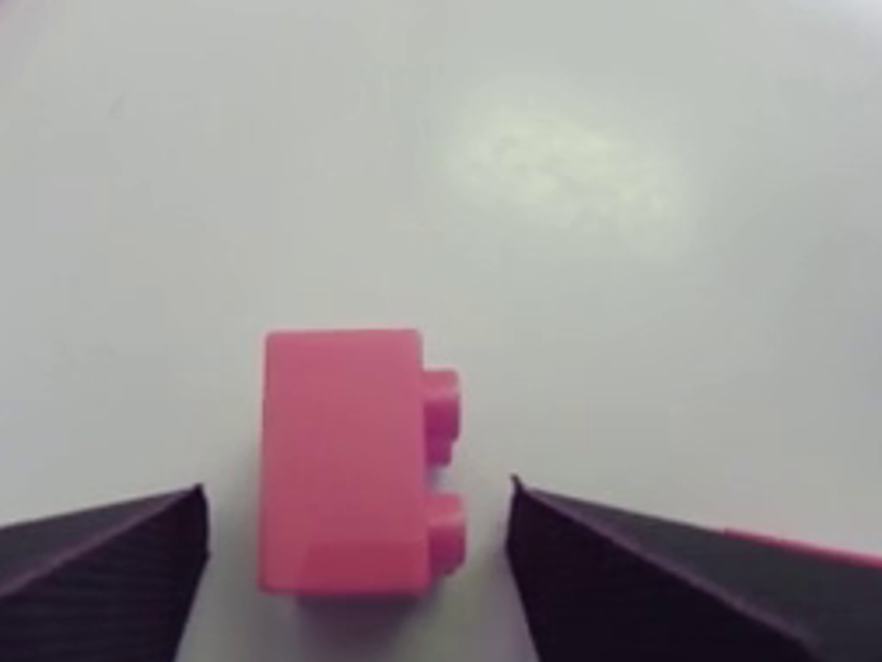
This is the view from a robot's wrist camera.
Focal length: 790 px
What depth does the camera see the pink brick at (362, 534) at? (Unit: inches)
Along the camera's viewing axis, the pink brick at (362, 534) is 3.3 inches out.
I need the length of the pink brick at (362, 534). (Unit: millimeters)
The estimated length of the pink brick at (362, 534) is 30 millimeters.
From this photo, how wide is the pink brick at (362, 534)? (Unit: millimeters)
For the pink brick at (362, 534), the width is 20 millimeters.
